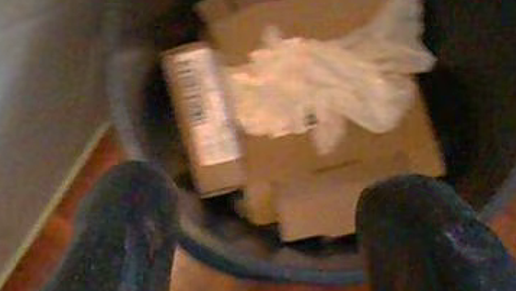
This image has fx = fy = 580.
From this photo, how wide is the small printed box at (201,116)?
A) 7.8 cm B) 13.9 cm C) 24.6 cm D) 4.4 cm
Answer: D
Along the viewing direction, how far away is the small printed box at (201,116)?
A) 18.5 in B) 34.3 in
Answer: A
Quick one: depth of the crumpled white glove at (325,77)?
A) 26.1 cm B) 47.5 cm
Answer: B
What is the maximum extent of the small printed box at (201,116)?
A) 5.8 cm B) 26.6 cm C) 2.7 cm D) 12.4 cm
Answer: D
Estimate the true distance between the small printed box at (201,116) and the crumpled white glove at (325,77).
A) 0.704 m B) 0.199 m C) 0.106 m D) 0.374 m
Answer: C
